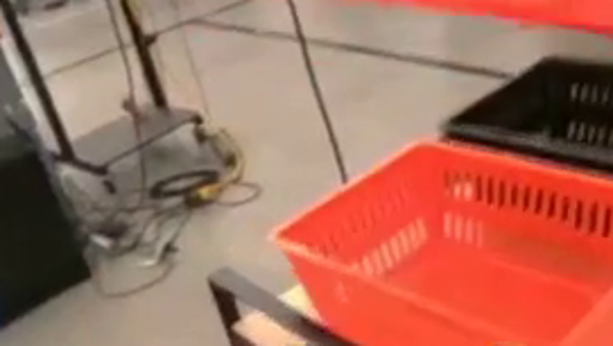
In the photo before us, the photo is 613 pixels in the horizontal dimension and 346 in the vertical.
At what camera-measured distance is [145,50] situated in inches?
146.39

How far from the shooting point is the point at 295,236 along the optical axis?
0.340 m

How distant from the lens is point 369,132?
329.8cm

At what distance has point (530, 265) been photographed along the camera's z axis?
0.361m

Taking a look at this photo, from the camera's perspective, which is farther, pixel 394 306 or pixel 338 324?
pixel 338 324

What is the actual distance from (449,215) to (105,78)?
13.451 feet

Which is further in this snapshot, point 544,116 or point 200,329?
point 200,329

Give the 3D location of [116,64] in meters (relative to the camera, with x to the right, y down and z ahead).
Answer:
(-1.085, -0.611, 4.364)

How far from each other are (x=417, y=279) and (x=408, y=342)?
0.273 feet

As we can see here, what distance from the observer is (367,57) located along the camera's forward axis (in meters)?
4.259

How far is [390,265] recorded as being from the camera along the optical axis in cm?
38.5

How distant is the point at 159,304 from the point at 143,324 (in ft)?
0.378

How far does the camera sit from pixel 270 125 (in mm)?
3702

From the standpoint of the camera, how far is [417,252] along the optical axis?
15.55 inches

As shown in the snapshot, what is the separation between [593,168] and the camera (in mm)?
338

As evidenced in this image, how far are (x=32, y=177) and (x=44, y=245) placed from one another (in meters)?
0.250

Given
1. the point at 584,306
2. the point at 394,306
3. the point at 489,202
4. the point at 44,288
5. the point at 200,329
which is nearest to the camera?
the point at 394,306

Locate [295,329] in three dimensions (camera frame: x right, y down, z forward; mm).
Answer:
(-5, 69, 318)

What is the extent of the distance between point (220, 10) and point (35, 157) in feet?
9.776

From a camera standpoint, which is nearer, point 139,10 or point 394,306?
point 394,306

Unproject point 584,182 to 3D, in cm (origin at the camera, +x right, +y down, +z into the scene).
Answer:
(12.4, 0.4, 32.1)

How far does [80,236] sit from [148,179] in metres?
0.714

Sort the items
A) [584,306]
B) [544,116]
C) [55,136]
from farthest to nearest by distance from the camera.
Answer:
[55,136] > [544,116] > [584,306]
